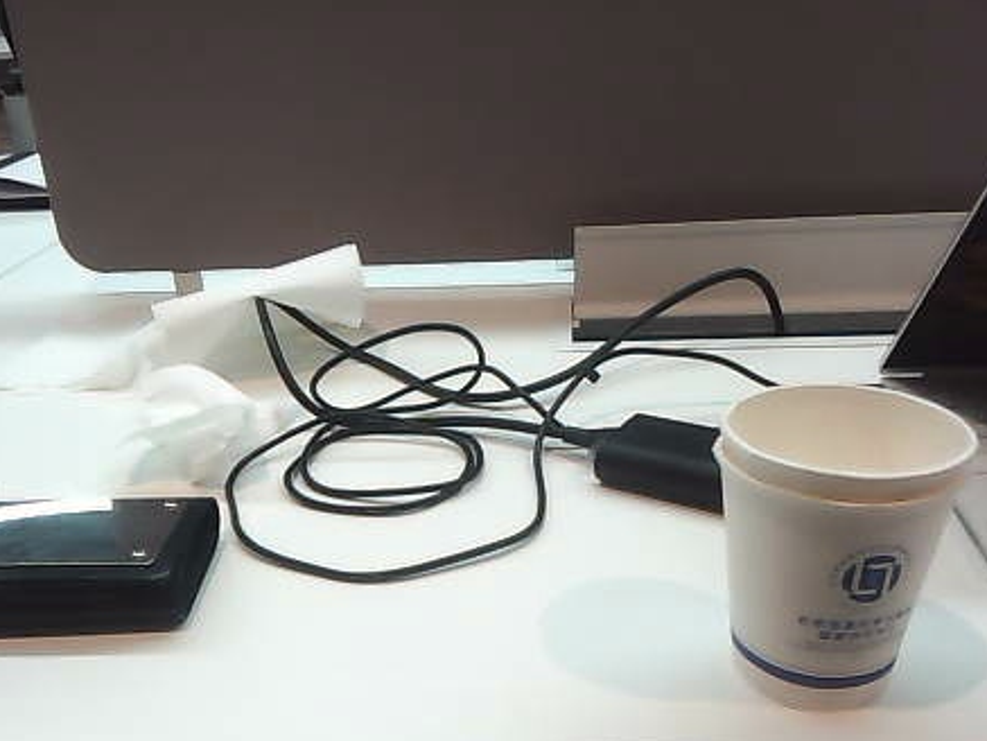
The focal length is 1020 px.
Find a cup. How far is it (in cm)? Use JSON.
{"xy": [841, 475], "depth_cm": 30.3}
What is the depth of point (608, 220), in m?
0.78
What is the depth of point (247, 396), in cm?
64.7
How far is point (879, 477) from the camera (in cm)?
30.2
